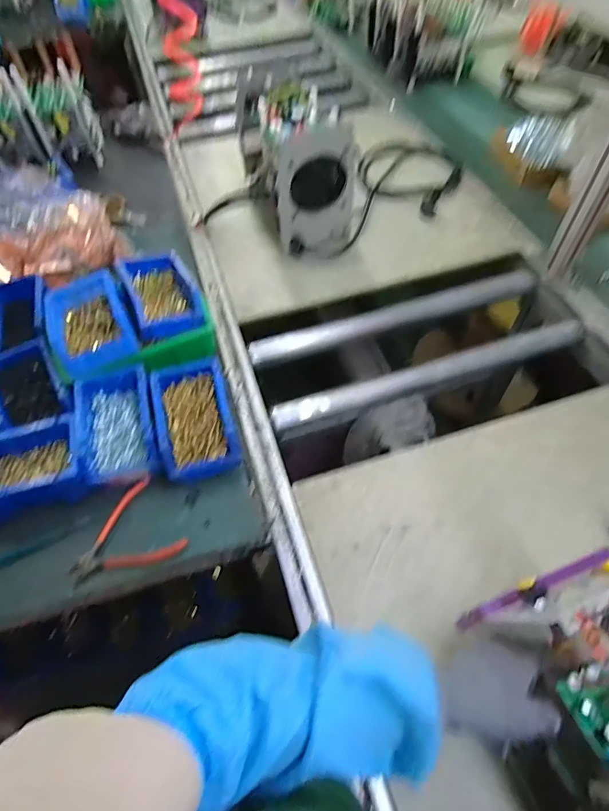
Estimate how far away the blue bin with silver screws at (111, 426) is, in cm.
66.2
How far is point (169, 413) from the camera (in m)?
0.626
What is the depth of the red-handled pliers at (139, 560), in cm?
60.6
